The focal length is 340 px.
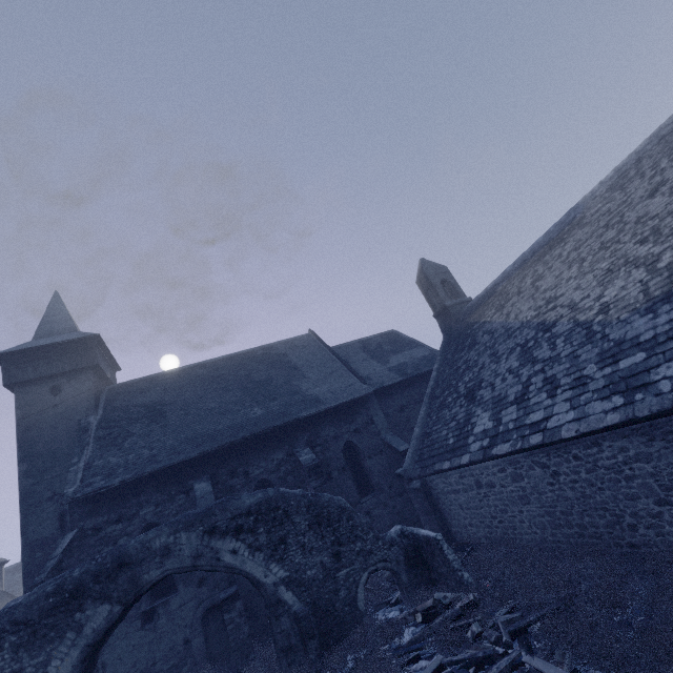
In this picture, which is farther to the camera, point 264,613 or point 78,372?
point 78,372

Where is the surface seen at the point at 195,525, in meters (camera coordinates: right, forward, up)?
(-4.01, 9.54, -5.35)

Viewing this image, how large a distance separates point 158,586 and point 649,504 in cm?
1503

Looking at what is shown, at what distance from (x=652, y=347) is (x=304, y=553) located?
991 centimetres

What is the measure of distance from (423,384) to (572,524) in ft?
37.2

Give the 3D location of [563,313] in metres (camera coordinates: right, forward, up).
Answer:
(6.66, 9.88, 0.66)

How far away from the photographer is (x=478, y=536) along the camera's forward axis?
1155 cm

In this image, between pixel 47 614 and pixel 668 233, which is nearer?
pixel 668 233

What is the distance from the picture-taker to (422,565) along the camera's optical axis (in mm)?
10141

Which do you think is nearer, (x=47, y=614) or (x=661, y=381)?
(x=661, y=381)

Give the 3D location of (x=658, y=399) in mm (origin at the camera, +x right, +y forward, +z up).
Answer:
(5833, 6090, -1132)

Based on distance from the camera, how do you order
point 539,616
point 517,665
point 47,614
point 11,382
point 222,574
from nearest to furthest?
point 517,665 → point 539,616 → point 47,614 → point 222,574 → point 11,382

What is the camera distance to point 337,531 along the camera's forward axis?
33.2 ft

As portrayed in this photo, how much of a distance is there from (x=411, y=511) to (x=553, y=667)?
10.6 metres

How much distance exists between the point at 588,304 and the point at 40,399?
2235 centimetres

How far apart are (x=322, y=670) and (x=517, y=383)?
9.32 m

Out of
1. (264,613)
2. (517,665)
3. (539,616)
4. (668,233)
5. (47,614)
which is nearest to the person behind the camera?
(517,665)

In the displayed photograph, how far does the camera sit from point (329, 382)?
60.6 feet

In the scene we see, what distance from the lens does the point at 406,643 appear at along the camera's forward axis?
7.97 m

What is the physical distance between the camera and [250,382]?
18656 millimetres

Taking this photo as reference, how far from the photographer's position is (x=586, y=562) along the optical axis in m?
7.41

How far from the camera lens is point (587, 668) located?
4957 millimetres

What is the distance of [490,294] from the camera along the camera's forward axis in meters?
15.7
